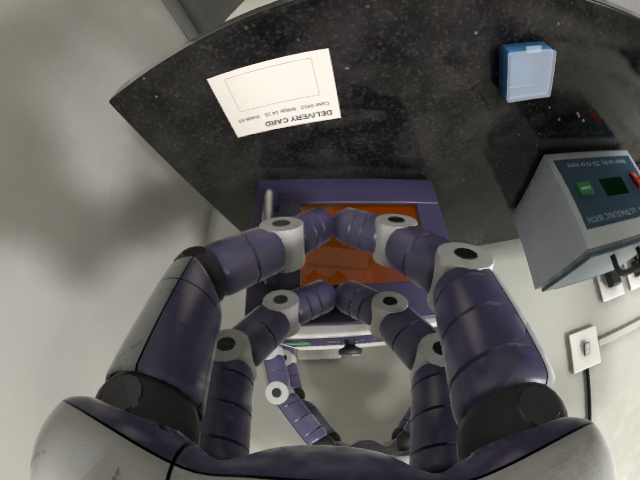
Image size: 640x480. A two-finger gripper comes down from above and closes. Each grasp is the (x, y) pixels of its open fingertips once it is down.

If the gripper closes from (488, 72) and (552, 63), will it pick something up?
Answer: Yes

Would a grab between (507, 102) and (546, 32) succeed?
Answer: Yes

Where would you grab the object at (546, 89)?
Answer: [[486, 70], [553, 65]]

